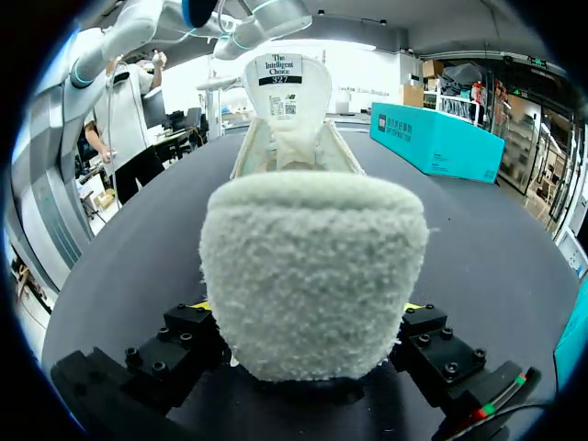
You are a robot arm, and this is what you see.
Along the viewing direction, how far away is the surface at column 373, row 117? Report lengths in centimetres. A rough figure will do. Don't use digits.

fifty-six centimetres

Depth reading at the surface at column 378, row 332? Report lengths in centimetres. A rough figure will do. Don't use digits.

five centimetres

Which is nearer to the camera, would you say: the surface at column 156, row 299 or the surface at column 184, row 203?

the surface at column 156, row 299

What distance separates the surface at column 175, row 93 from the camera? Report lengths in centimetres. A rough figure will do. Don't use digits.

two hundred seventy-seven centimetres

